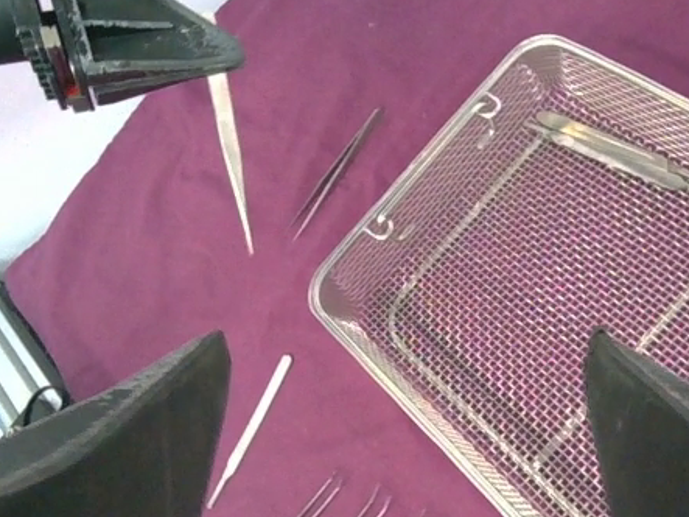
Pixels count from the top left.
Operator: Work out how far the surface at (675, 153) is from the camera's viewpoint.
Robot: Approx. 0.428 metres.
Operator: What's the depth of the surface at (568, 173) in this frame?
Robot: Approx. 0.472 metres.
Operator: How far does the camera sit from the surface at (210, 178)?
Robot: Approx. 0.640 metres.
Operator: Measure the surface at (31, 299) to the surface at (675, 153), straight line.
Robot: Approx. 0.601 metres.
Operator: Distance of the surface at (548, 181) from the lens?
Robot: Approx. 0.478 metres.
Operator: depth of the surface at (274, 296)
Robot: Approx. 0.555 metres.
